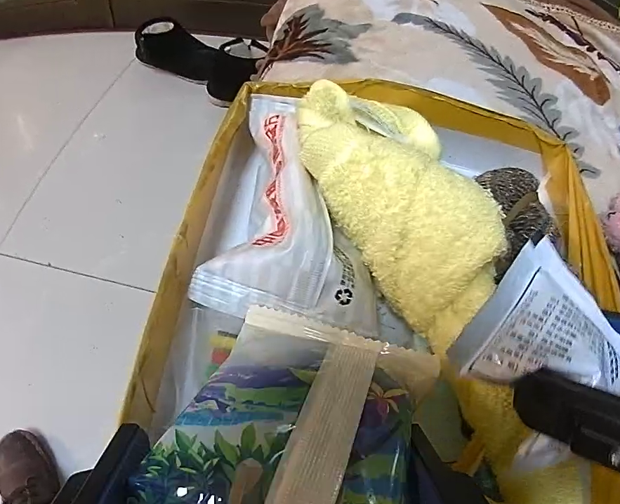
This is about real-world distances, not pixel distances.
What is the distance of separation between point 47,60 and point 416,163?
1.239 meters

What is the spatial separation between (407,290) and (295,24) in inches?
11.67

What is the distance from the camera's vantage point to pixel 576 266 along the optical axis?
0.185 meters

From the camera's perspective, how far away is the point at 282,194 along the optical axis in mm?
167

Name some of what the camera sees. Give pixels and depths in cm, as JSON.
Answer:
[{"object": "yellow towel", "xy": [402, 208], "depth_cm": 14.8}, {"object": "yellow-rimmed box", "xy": [163, 292], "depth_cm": 14.4}, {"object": "palm-printed snack packet", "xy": [276, 439], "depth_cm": 9.6}]

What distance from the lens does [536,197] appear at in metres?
0.185

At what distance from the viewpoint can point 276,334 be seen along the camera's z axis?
0.132m

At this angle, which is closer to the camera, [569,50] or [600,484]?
[600,484]

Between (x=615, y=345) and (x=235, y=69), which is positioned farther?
(x=235, y=69)

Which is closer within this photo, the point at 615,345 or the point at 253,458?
the point at 253,458

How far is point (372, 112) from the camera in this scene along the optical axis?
199 mm

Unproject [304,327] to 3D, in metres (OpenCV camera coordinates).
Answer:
(-0.002, 0.024, 0.135)

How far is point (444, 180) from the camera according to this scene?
150 mm

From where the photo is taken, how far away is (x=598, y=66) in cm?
40.1

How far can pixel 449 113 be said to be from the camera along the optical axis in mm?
211

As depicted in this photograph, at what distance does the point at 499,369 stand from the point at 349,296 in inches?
2.39

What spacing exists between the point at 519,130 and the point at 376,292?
0.421 feet

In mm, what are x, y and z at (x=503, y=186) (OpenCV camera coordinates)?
(89, -33, 186)
